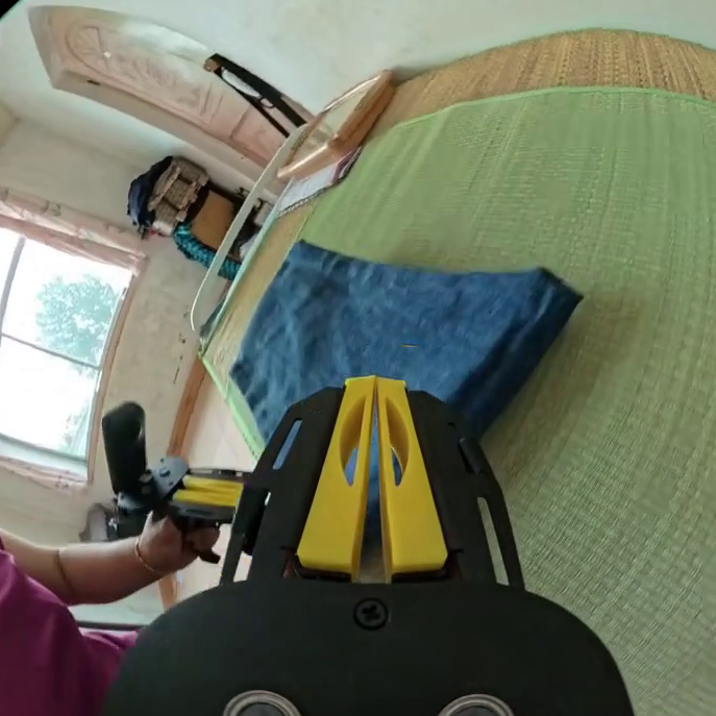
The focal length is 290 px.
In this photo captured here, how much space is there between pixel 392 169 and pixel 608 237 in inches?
17.30

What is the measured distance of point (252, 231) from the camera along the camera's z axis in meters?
2.25

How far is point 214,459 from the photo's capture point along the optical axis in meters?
2.37

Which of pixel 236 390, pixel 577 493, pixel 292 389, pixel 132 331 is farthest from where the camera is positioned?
pixel 132 331

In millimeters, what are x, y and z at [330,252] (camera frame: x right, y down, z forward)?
(-40, -152, 413)

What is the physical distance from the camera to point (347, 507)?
0.222 ft

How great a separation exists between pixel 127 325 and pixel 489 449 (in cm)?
354.4

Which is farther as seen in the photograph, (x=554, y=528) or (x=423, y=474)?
(x=554, y=528)

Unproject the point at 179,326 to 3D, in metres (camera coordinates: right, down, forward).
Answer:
(-1.982, -0.382, 2.948)

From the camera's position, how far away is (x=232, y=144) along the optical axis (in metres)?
1.65

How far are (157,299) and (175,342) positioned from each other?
522mm

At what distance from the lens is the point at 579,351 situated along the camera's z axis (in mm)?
203

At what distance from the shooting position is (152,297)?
105.07 inches

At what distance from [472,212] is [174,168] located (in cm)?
240.9

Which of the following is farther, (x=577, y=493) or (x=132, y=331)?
(x=132, y=331)

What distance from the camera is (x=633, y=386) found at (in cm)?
16.3

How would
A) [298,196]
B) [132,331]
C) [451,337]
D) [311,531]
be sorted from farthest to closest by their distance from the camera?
1. [132,331]
2. [298,196]
3. [451,337]
4. [311,531]

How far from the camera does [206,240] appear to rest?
223.3 cm

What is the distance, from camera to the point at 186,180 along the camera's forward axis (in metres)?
1.84

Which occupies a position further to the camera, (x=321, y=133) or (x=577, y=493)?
(x=321, y=133)

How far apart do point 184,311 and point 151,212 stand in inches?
52.98

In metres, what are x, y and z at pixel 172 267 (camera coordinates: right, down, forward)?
(-1.937, -0.980, 2.683)

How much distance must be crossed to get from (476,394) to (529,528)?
119 millimetres
